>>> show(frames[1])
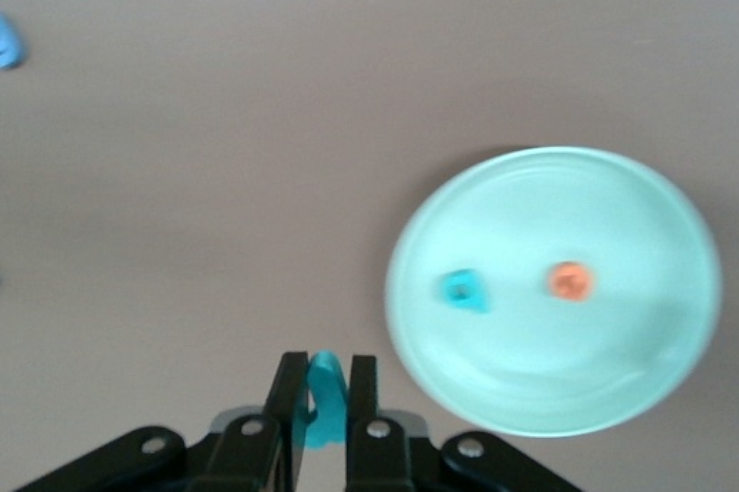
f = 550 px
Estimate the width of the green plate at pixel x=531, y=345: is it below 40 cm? yes
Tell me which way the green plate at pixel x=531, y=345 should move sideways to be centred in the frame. left
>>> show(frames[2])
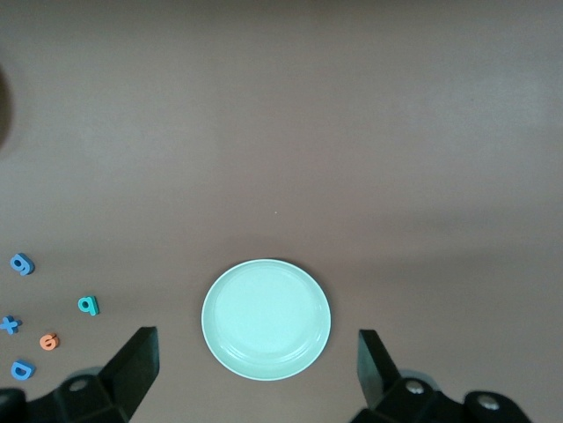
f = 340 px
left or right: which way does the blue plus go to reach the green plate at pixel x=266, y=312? right
